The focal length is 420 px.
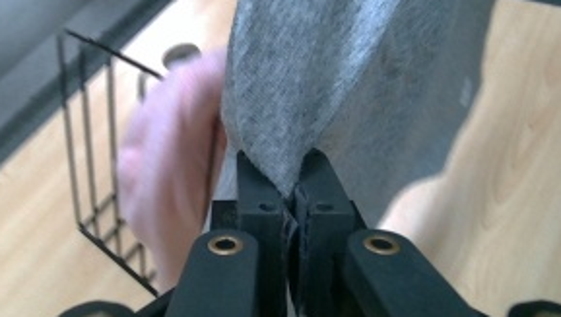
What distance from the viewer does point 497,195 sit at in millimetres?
386

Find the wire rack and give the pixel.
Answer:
(103, 162)

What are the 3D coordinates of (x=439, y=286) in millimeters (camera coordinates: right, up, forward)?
(23, -18, 63)

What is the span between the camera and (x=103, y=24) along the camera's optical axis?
1.518 m

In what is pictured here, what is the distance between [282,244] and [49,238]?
1.295ft

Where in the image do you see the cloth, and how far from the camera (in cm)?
(365, 37), 9.9 cm

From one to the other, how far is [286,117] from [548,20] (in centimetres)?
51.7

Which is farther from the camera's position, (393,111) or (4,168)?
(4,168)

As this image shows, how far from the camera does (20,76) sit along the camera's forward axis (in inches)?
55.40

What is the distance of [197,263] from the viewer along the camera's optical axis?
66mm

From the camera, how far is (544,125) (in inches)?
16.63

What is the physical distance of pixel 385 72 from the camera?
128mm

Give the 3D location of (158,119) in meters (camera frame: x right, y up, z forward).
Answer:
(-0.068, 0.021, 0.227)

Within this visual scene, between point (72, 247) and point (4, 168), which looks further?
point (4, 168)

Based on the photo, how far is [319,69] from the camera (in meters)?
0.096

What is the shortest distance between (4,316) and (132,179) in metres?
0.240

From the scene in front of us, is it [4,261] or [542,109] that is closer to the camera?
[4,261]

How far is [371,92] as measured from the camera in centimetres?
12.6

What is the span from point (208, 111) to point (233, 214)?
0.144 m
